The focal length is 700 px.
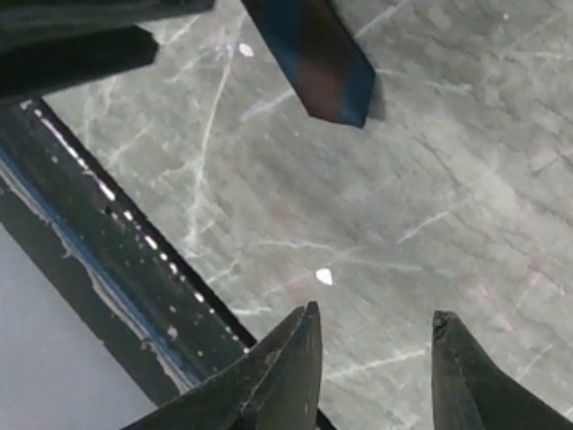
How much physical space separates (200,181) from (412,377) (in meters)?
0.145

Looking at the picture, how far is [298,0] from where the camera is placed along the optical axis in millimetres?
272

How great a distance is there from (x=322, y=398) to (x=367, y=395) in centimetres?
3.3

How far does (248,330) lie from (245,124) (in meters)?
0.118

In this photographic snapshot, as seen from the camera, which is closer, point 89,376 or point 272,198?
point 272,198

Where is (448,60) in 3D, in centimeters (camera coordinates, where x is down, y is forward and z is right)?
(-5.5, 24.5, 5.8)

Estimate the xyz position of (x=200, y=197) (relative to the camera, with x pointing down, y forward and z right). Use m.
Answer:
(-0.009, 0.369, -0.042)

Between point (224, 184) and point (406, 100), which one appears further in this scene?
point (224, 184)

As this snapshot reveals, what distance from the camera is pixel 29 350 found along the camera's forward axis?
0.579m

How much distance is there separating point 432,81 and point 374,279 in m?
0.095

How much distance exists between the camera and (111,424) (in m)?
0.529

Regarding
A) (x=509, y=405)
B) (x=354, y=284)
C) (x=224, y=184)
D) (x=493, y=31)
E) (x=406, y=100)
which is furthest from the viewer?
(x=224, y=184)

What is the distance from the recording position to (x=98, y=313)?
1.562 feet

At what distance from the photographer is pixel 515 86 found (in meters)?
0.230

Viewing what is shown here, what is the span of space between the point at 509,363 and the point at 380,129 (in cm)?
10.7

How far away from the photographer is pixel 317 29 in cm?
27.1

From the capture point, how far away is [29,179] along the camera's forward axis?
482 millimetres

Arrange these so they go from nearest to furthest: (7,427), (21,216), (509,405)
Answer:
(509,405), (21,216), (7,427)

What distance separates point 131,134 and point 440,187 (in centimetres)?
19.0

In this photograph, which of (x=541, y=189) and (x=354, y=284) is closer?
(x=541, y=189)

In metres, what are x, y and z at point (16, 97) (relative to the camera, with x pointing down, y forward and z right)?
(-0.037, 0.240, -0.084)

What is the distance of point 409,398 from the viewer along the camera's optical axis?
0.317m

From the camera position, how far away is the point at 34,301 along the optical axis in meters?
0.538
